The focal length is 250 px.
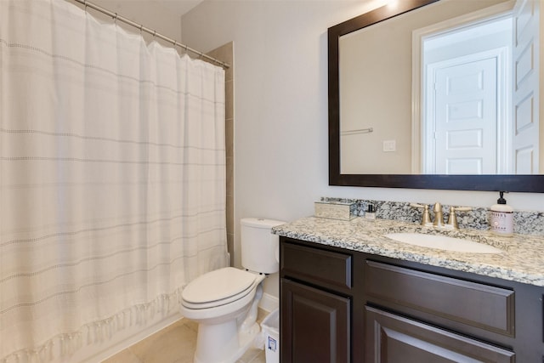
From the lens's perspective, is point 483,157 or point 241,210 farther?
point 241,210

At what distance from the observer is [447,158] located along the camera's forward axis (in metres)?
1.15

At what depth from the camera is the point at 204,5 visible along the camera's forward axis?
2203 millimetres

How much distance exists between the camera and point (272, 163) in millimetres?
1801

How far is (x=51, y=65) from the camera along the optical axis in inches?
46.8

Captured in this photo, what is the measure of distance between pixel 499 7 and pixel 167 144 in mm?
1844

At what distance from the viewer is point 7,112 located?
1089 mm

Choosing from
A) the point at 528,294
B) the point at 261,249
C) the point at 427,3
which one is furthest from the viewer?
the point at 261,249

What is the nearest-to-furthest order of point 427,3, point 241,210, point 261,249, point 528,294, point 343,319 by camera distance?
point 528,294
point 343,319
point 427,3
point 261,249
point 241,210

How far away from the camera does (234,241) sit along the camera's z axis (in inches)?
82.9

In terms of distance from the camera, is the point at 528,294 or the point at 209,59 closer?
the point at 528,294

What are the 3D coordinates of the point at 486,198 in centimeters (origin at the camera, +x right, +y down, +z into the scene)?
(95, 8, 108)

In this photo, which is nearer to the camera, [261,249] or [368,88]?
[368,88]

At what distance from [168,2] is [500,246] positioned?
9.49ft

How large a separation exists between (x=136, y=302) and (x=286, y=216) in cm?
110

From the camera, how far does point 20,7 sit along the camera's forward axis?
3.62ft

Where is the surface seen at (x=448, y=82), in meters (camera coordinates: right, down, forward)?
(0.83, -0.47, 1.15)

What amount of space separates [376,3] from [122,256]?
205 centimetres

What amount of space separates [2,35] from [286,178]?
1565 millimetres

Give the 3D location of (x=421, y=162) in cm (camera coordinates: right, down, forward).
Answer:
(74, -9, 122)

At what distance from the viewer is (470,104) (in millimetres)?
1091

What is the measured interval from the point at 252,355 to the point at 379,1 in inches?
85.3

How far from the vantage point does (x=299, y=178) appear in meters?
1.67
